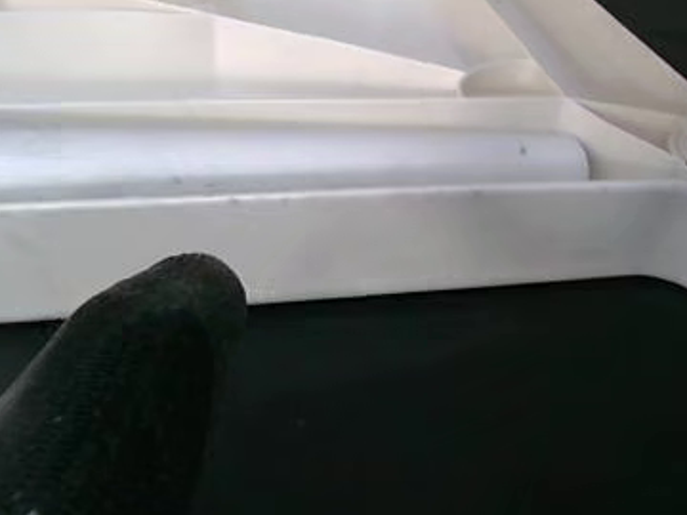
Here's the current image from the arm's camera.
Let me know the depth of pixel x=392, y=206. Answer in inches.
8.1
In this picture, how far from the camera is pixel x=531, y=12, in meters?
0.366
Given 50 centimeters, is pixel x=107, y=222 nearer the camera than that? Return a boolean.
true
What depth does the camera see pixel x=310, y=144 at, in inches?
8.7
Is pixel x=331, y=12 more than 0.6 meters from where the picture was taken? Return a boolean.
false
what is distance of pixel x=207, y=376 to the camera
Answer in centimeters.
8.8
